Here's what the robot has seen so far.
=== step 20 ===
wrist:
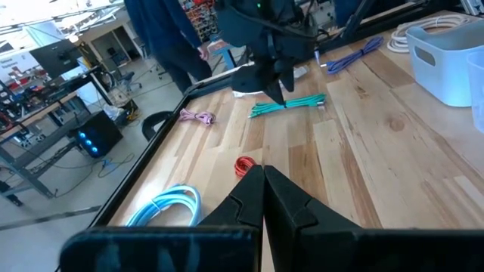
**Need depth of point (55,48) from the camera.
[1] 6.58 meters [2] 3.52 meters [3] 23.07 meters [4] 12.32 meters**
[2] 3.52 meters

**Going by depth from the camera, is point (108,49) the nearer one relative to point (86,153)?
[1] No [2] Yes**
[1] No

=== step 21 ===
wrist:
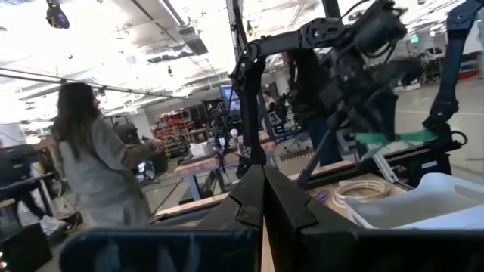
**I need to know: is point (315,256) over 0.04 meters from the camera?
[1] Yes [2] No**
[1] Yes

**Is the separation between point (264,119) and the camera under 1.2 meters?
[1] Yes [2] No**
[2] No

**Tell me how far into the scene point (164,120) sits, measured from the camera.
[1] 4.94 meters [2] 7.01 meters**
[1] 4.94 meters

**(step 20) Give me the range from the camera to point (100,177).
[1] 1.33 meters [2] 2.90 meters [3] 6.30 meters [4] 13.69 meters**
[2] 2.90 meters

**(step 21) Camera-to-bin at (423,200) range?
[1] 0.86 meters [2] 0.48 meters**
[2] 0.48 meters

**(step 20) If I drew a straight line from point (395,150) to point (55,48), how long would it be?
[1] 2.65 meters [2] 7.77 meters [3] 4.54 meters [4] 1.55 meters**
[3] 4.54 meters

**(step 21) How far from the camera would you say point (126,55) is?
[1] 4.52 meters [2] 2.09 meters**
[1] 4.52 meters

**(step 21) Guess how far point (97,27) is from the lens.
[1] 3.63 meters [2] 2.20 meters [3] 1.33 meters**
[1] 3.63 meters

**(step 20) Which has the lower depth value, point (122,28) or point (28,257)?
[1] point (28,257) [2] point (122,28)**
[1] point (28,257)

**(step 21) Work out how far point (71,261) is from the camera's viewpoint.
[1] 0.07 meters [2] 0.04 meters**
[2] 0.04 meters

